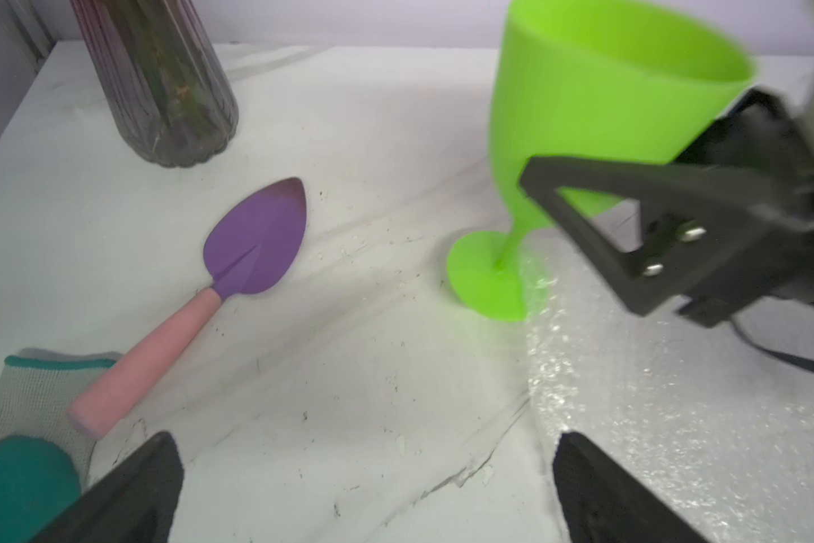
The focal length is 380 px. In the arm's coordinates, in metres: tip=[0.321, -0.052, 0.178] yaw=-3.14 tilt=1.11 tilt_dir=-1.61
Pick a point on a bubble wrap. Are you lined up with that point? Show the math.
Bubble wrap: at (778, 454)
Where the gripper would land if lowered vertically: (352, 502)
Offset right in the picture ≈ 0.288 m
Offset up in the picture ≈ 0.026 m
Picture right, in the arm's axes = (cos(yaw), sin(yaw)) = (cos(-3.14), sin(-3.14)) = (-1.000, -0.002)
Picture up, in the arm's axes = (-sin(yaw), cos(yaw)) = (0.002, -1.000)
Move = offset right * picture right + offset up * picture up = 0.288 * (-1.000, -0.002) + 0.026 * (0.002, -1.000) = (-0.288, -0.027) m
Goal = tip + move = (0.321, -0.052) + (-0.288, -0.027) = (0.033, -0.079) m
Length of the move = sqrt((-0.288)^2 + (-0.027)^2) = 0.289 m
Lined up (within 0.02 m)? 0.289 >= 0.02, so no
